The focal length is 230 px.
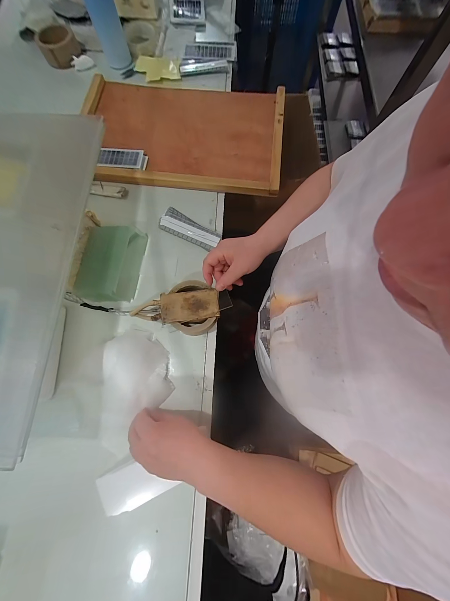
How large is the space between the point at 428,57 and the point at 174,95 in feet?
1.987

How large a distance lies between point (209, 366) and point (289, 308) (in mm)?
187

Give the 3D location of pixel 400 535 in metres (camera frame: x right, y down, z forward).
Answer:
(0.151, 0.200, 0.194)

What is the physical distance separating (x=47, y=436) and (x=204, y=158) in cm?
61.6

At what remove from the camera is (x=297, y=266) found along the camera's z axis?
1.030ft

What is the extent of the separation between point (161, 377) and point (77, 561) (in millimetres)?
279

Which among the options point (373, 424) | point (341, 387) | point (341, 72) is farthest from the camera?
point (341, 72)

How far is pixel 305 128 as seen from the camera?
88.2 centimetres

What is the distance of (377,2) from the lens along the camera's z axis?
2.599ft

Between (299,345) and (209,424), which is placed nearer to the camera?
(299,345)

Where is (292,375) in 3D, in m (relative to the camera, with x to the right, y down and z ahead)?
(0.085, 0.094, 0.286)

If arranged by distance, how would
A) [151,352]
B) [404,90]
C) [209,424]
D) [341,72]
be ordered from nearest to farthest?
1. [209,424]
2. [151,352]
3. [404,90]
4. [341,72]

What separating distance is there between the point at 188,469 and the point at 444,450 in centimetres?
25.9

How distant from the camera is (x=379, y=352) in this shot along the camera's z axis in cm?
20.7

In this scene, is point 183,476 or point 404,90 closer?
point 183,476

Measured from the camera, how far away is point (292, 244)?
0.338 meters

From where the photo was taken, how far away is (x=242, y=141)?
533mm

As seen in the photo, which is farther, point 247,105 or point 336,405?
point 247,105

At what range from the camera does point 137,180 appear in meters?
0.500

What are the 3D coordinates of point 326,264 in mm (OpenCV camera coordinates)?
(124, -44, 277)

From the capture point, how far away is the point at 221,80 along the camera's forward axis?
2.001 ft

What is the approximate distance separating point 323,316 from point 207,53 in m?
0.798

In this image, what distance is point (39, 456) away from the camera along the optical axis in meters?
0.368
